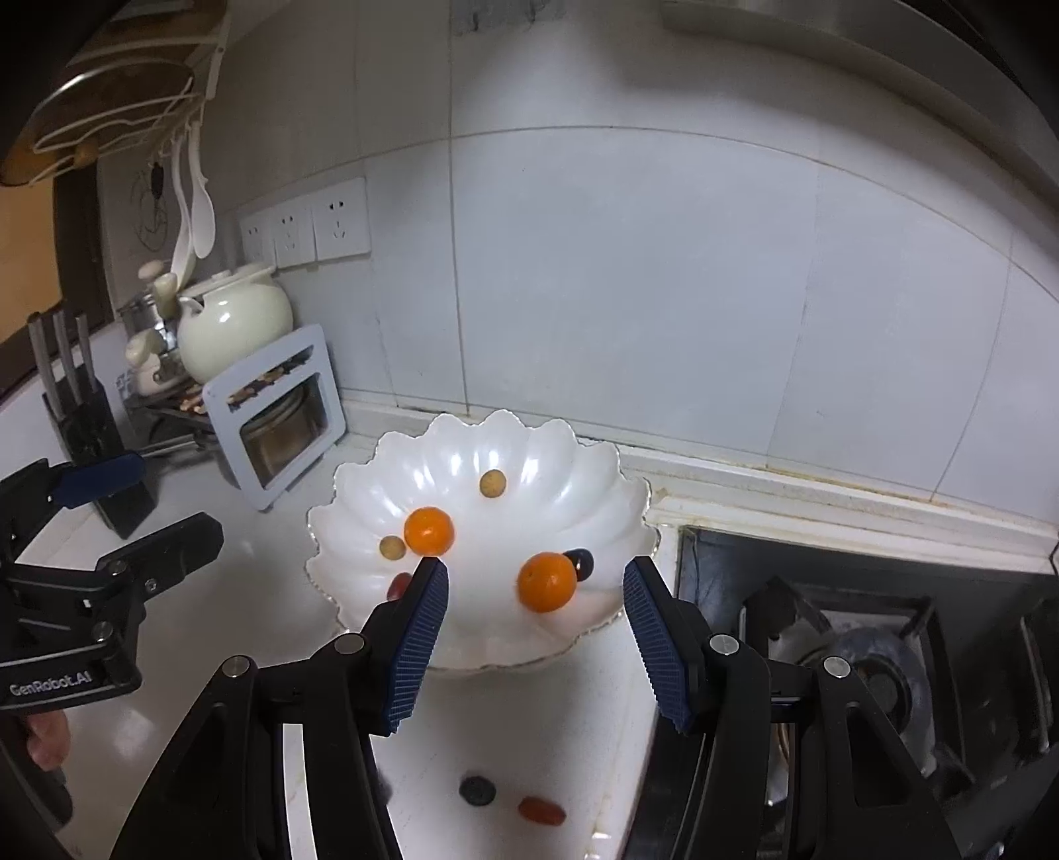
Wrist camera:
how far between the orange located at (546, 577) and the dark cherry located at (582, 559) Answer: 4.5 cm
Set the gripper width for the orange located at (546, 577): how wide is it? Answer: 4.5 cm
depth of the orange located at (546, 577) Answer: 28.7 cm
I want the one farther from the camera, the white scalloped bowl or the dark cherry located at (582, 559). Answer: the white scalloped bowl
